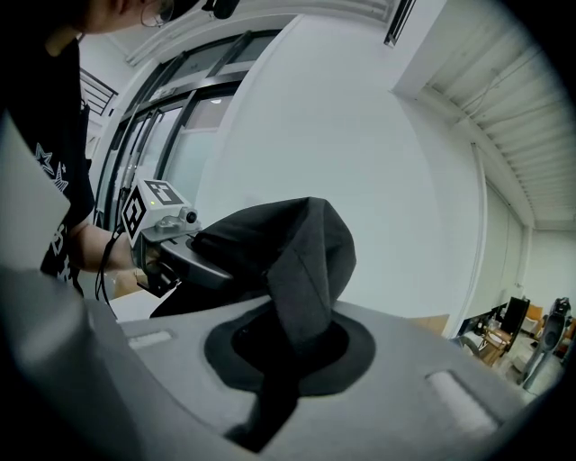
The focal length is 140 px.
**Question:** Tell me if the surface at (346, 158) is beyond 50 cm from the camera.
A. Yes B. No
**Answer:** A.

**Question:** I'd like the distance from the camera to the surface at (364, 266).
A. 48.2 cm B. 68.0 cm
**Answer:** B.

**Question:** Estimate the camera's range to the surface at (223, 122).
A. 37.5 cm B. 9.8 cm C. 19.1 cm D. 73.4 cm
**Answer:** D.

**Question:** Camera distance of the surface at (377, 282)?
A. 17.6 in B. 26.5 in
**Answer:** B.

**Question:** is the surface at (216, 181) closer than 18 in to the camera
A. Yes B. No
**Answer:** B.

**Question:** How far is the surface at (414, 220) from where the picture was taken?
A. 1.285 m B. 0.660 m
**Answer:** B.

